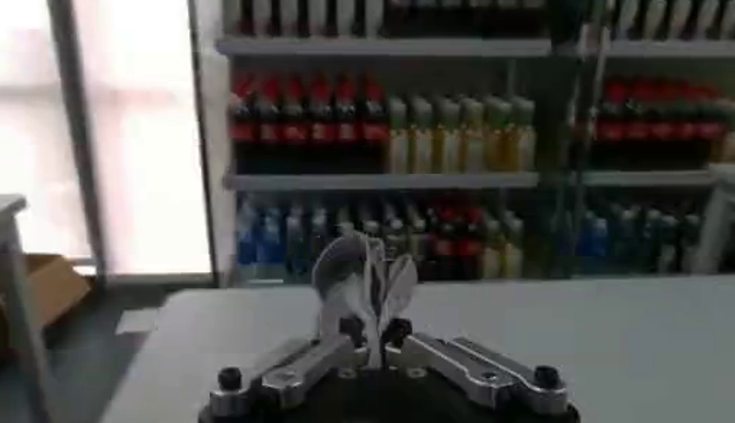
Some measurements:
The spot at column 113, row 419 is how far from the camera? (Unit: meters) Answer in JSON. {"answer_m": 0.38}
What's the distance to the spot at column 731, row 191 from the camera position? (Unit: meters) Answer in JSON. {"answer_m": 1.22}
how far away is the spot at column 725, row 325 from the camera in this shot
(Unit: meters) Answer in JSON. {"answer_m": 0.54}
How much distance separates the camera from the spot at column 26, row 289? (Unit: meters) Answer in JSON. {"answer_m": 0.93}
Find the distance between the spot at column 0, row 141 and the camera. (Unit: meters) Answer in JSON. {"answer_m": 1.80}
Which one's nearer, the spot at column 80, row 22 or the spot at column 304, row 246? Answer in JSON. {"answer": "spot at column 304, row 246"}
